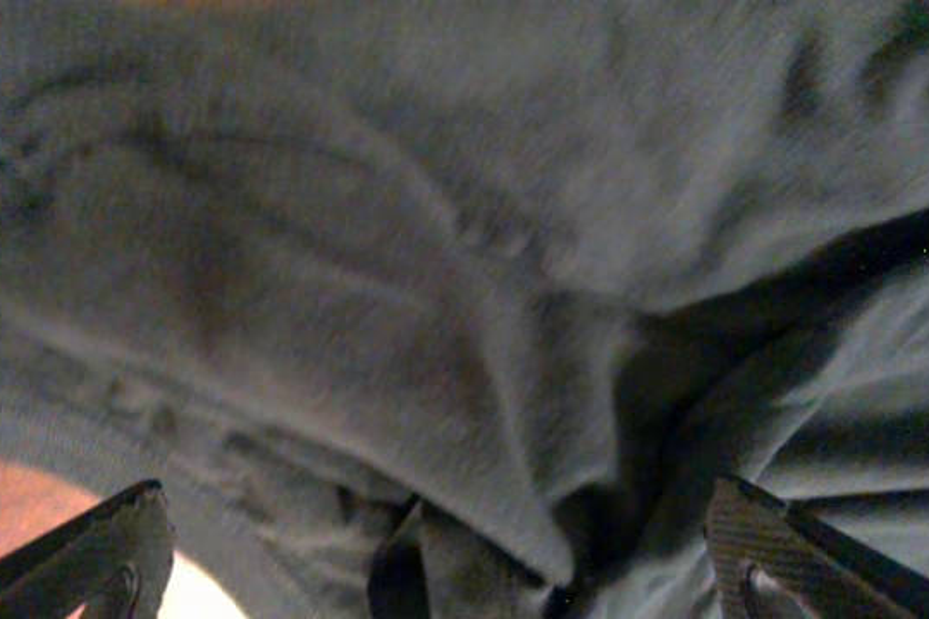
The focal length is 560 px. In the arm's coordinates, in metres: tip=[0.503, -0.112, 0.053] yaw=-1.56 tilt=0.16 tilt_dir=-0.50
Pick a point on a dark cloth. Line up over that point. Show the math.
Dark cloth: pixel (451, 269)
Going straight down, the gripper lands at: (426, 398)
Error right in the image ≈ 0.006 m
Error up in the image ≈ 0.030 m
Image right, in the arm's axes = (cos(yaw), sin(yaw)) = (cos(-1.56), sin(-1.56)) = (0.011, -1.000)
Image up, in the arm's axes = (-sin(yaw), cos(yaw)) = (1.000, 0.011)
Move = error right * image right + error up * image up = 0.006 * (0.011, -1.000) + 0.030 * (1.000, 0.011) = (0.030, -0.006) m
Goal = tip + move = (0.503, -0.112) + (0.030, -0.006) = (0.533, -0.118) m
Length of the move = sqrt(0.030^2 + (-0.006)^2) = 0.031 m
Already lined up (within 0.02 m)? 0.031 >= 0.02, so no
